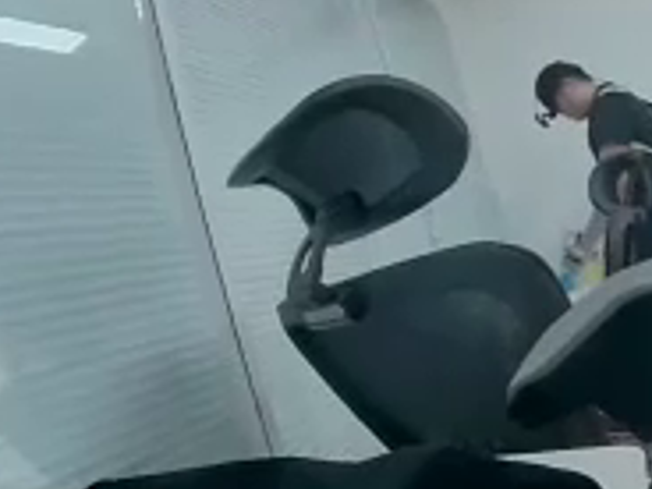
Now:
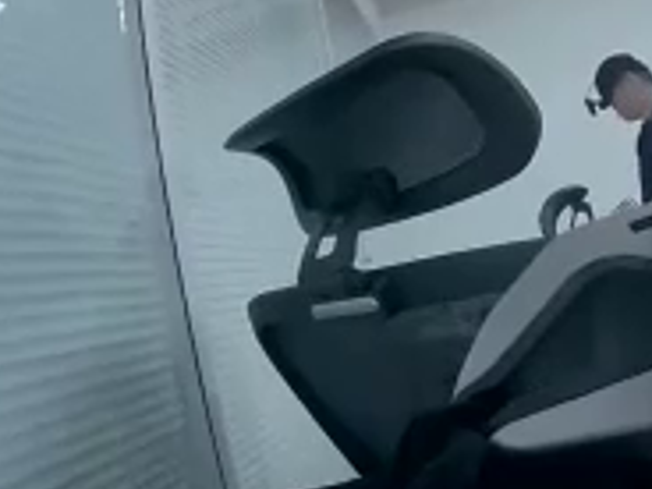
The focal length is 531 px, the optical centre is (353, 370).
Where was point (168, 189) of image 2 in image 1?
[204, 202]
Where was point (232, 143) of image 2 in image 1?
[232, 179]
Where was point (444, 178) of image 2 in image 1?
[393, 196]
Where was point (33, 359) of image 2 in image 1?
[99, 368]
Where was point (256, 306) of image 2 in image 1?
[280, 310]
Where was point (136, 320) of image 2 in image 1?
[189, 318]
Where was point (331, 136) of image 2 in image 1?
[305, 168]
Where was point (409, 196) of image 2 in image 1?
[372, 212]
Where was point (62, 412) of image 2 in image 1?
[125, 407]
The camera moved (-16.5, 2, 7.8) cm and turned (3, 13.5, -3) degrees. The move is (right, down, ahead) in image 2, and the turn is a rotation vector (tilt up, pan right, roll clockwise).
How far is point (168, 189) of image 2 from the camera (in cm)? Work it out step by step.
In image 1: (204, 202)
Lens distortion: too large to triangulate
Depth: about 74.5 cm
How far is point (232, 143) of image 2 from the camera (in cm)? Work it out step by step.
In image 1: (232, 179)
Lens distortion: too large to triangulate
Depth: about 54.8 cm
